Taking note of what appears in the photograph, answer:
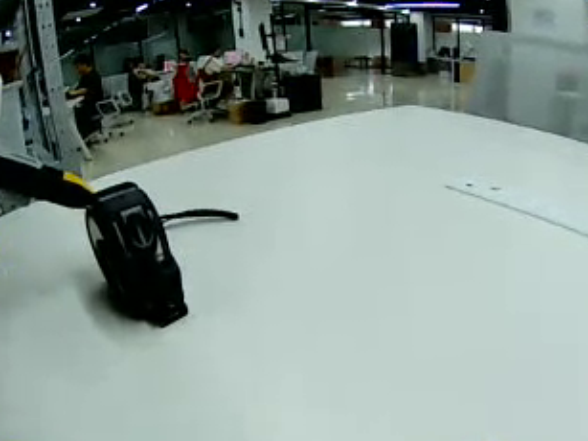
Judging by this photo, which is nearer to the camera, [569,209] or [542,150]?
[569,209]

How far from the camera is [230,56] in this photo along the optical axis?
5142mm

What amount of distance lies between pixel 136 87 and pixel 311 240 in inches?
232.99

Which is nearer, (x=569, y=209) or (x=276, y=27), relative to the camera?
(x=569, y=209)

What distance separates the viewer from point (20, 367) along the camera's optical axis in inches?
8.56

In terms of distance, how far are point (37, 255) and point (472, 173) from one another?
56.4 cm

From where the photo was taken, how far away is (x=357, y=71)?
581.2cm

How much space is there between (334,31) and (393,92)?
5.660 feet

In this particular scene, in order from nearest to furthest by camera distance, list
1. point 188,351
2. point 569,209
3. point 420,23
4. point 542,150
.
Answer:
point 188,351 → point 569,209 → point 542,150 → point 420,23

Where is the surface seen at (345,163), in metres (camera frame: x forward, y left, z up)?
(0.583, -0.075, 0.082)

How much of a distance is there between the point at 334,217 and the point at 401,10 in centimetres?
650.8

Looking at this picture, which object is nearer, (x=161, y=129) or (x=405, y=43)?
(x=161, y=129)

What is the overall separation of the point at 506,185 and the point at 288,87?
15.576 feet

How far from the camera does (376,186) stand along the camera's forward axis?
0.49 metres

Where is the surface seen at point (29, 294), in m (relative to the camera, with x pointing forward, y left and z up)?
(0.303, 0.236, -0.061)

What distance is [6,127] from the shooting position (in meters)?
1.04

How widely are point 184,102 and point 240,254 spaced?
530.7 centimetres

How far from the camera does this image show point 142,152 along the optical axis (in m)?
3.83

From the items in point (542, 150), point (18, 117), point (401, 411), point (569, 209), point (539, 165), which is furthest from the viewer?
point (18, 117)

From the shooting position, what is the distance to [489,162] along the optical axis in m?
0.59

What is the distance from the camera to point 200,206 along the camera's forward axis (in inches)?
18.19

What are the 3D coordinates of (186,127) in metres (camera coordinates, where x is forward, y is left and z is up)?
(4.672, 1.264, 1.136)

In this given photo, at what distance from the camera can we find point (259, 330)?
10.00 inches
